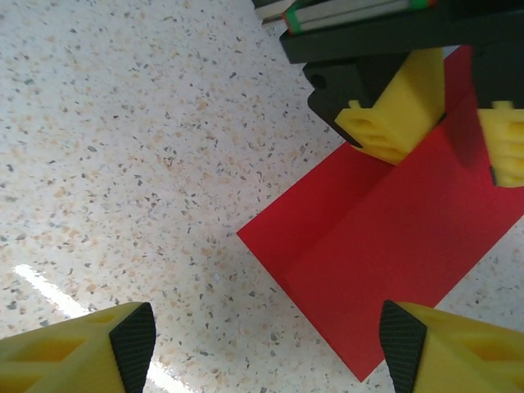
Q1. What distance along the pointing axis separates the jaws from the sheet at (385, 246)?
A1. About 6.8 cm.

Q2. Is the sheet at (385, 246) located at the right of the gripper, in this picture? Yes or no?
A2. Yes.

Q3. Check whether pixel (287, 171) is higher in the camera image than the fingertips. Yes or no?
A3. Yes.

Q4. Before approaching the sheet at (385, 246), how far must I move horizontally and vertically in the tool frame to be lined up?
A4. 6.1 cm to the right, 2.1 cm down.

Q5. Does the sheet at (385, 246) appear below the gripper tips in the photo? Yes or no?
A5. No.

